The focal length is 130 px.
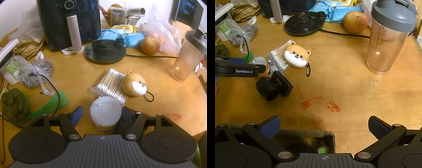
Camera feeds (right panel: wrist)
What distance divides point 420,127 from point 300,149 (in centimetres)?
27.2

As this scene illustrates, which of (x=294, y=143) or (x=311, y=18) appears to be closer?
(x=294, y=143)

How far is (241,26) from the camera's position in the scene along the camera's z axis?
1.527 ft

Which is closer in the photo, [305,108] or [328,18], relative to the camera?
[305,108]

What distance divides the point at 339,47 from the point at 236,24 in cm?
43.9

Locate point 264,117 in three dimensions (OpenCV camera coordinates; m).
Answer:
(-0.129, 0.081, 0.301)

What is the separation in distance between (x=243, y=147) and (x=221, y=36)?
0.645 meters

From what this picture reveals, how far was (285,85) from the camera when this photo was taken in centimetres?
31.4

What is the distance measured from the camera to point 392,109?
0.276 meters

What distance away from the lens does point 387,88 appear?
0.303 metres

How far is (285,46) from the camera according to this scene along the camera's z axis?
1.251 ft

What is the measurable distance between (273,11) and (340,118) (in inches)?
16.78

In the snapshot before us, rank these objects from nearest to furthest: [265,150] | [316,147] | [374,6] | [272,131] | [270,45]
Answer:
[265,150]
[272,131]
[374,6]
[316,147]
[270,45]

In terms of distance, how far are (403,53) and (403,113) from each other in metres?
0.199

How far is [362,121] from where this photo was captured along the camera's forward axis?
10.70 inches

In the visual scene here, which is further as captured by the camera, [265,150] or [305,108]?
[305,108]

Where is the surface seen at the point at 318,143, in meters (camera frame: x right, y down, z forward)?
(-0.001, 0.117, 0.248)

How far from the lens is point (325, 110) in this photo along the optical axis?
29.6 centimetres

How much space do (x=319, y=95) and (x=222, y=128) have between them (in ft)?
0.836

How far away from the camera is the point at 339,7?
433mm

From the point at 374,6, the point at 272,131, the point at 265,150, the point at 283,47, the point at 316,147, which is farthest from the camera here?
the point at 283,47

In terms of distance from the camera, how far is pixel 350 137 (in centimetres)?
25.8

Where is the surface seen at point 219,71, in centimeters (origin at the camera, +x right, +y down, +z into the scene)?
(-15.1, -1.9, 16.4)
